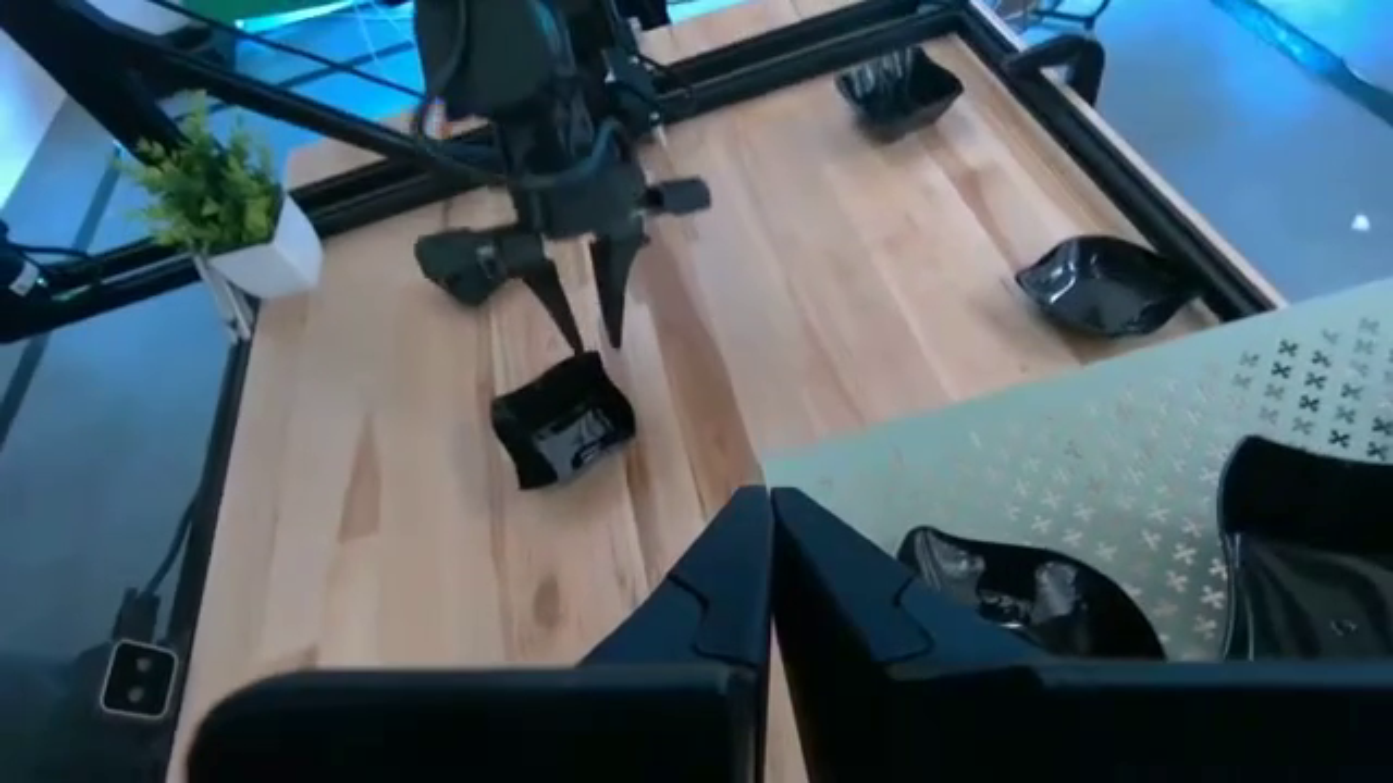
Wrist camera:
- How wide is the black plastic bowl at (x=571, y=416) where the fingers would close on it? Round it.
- My estimate is 8 centimeters.
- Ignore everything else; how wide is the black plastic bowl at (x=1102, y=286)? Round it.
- I'd estimate 8 centimeters.
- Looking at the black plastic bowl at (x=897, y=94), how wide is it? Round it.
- Just about 8 centimeters.
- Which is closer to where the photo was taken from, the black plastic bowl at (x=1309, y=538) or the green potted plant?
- The black plastic bowl is closer.
